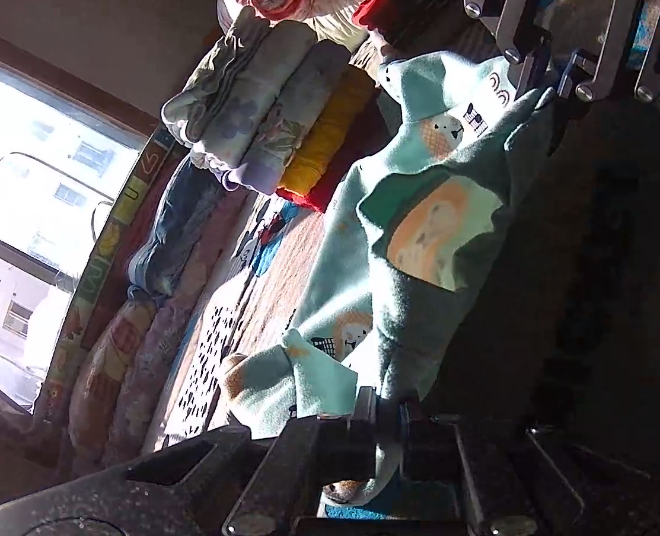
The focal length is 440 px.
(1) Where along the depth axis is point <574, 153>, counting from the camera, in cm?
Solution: 25 cm
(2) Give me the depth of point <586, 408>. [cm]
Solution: 17 cm
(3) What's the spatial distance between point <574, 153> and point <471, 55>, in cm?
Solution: 26 cm
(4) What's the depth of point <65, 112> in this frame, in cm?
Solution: 163 cm
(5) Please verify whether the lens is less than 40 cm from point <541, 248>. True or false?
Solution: true
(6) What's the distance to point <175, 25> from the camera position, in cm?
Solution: 171 cm
